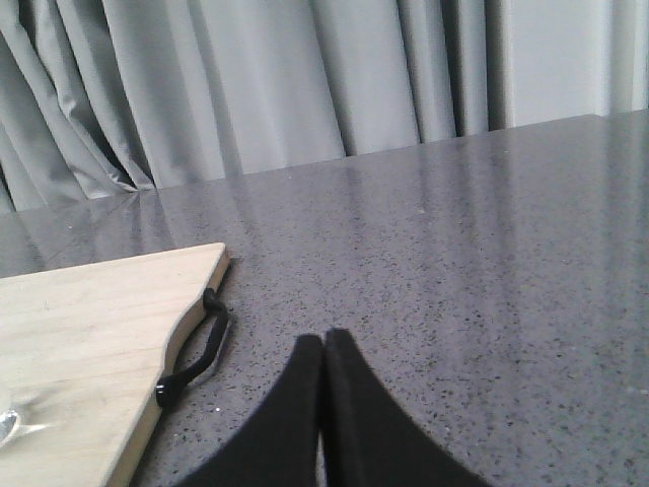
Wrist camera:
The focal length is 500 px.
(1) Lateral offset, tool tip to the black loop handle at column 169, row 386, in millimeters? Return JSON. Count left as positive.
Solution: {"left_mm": 83}
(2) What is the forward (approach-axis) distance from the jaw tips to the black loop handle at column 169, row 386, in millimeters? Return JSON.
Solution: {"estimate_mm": 121}
